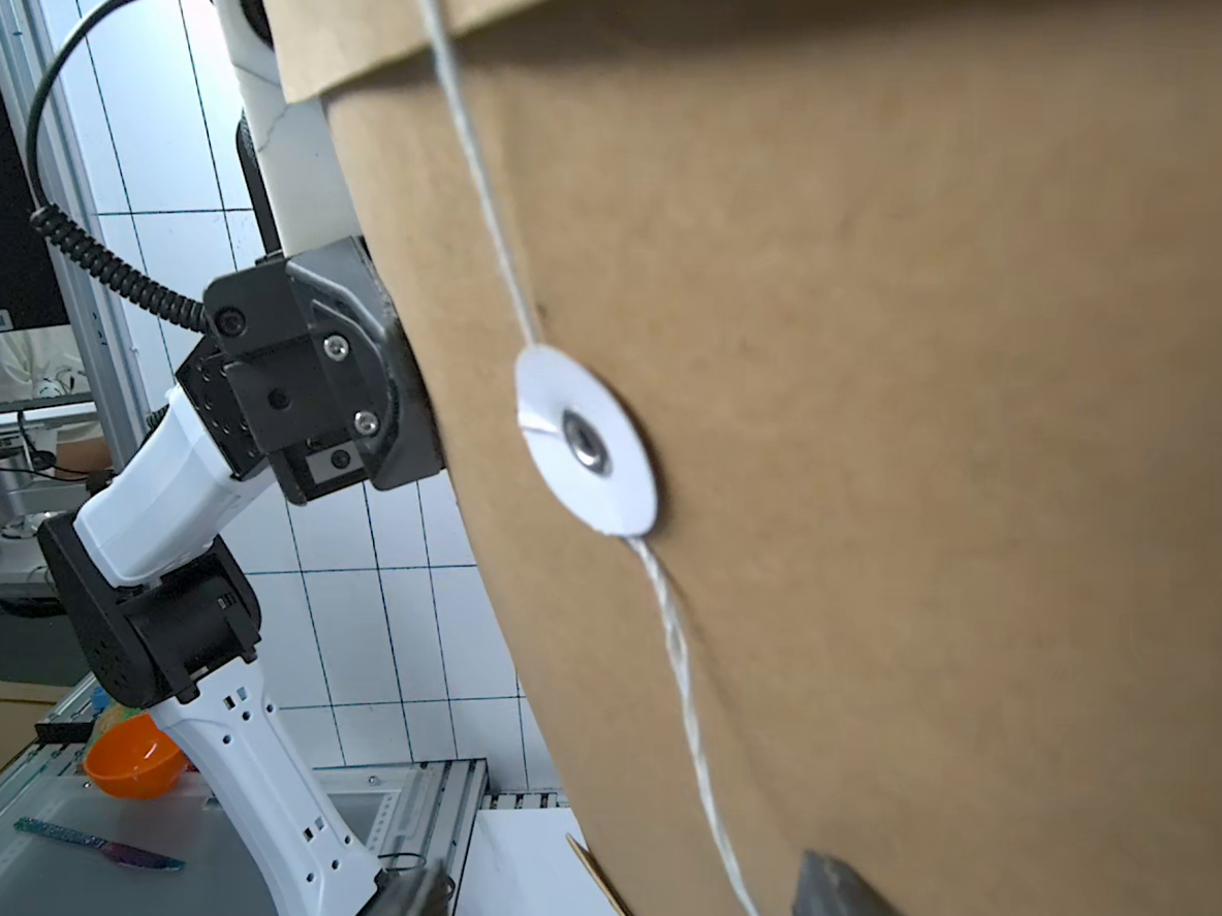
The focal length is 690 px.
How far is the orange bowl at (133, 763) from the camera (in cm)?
80.5
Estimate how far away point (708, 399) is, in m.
0.068
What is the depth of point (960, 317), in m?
0.042
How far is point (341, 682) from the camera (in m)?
0.805
